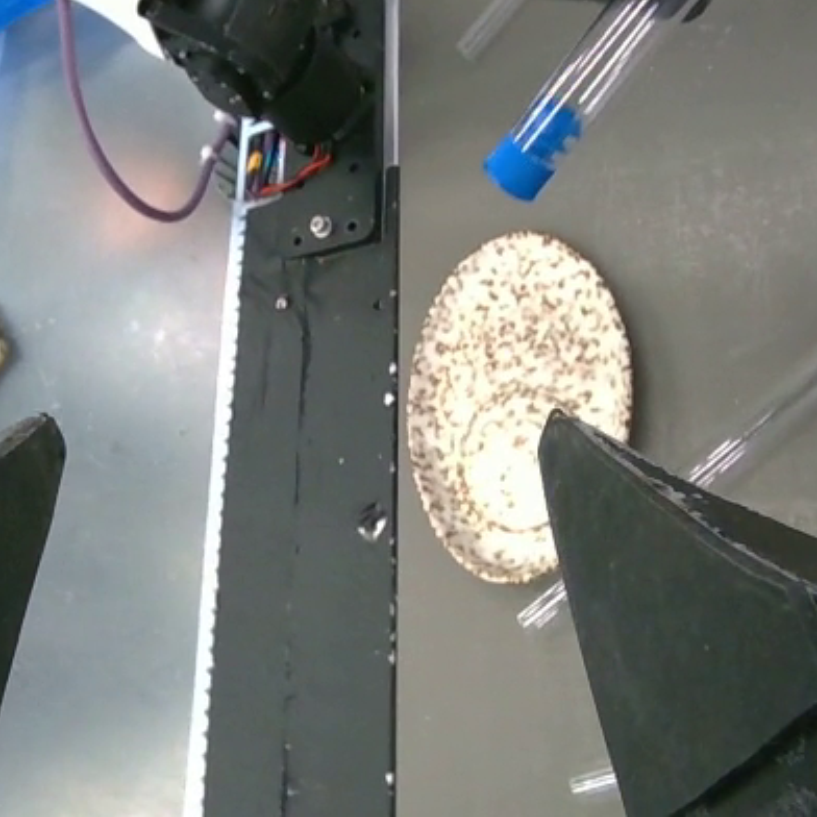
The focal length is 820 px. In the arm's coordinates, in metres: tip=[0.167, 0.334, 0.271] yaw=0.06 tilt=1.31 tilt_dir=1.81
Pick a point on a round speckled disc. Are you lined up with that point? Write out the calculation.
Round speckled disc: pixel (522, 338)
Spot straight below the gripper: (641, 560)
Error right in the picture ≈ -0.041 m
Error up in the picture ≈ 0.110 m
Picture right, in the arm's axes = (cos(yaw), sin(yaw)) = (cos(0.06), sin(0.06)) = (0.998, 0.060)
Picture up, in the arm's axes = (-sin(yaw), cos(yaw)) = (-0.060, 0.998)
Move = error right · picture right + error up · picture up = -0.041 · (0.998, 0.060) + 0.110 · (-0.060, 0.998) = (-0.048, 0.107) m
Target = tip + move = (0.167, 0.334) + (-0.048, 0.107) = (0.119, 0.441) m
Distance to move = √((-0.048)² + 0.107²) = 0.117 m
Lined up (within 0.02 m)? 0.117 ≥ 0.02, so no
